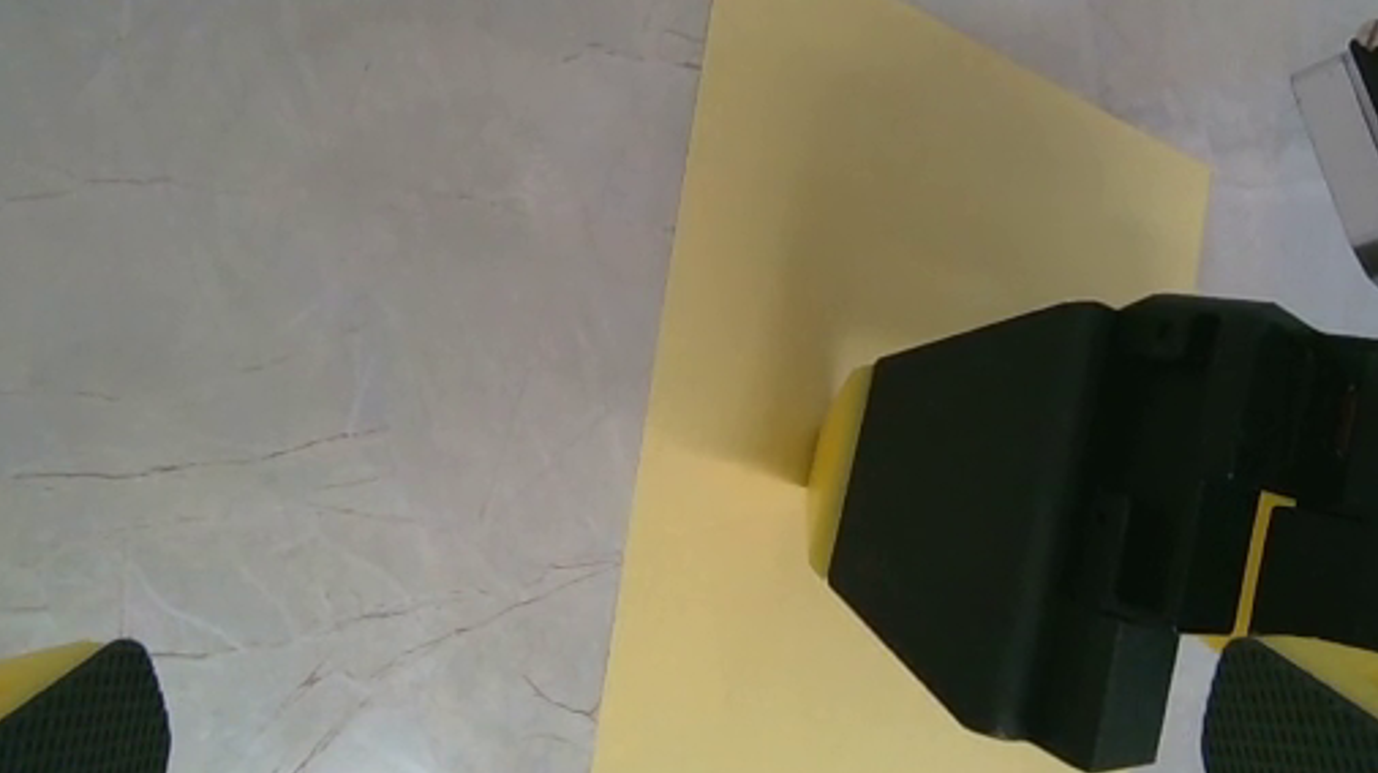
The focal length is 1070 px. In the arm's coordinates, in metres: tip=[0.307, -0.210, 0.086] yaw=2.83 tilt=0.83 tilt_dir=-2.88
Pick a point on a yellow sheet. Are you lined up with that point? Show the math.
Yellow sheet: pixel (894, 191)
Going straight down, the gripper lands at: (333, 540)
Offset right in the picture ≈ 0.118 m
Offset up in the picture ≈ 0.049 m
Picture right, in the arm's axes = (cos(yaw), sin(yaw)) = (cos(2.83), sin(2.83)) = (-0.952, 0.307)
Picture up, in the arm's axes = (-sin(yaw), cos(yaw)) = (-0.307, -0.952)
Move = offset right · picture right + offset up · picture up = 0.118 · (-0.952, 0.307) + 0.049 · (-0.307, -0.952) = (-0.127, -0.010) m
Goal = tip + move = (0.307, -0.210) + (-0.127, -0.010) = (0.180, -0.220) m
Distance to move = √((-0.127)² + (-0.010)²) = 0.127 m
Lined up (within 0.02 m)? 0.127 ≥ 0.02, so no
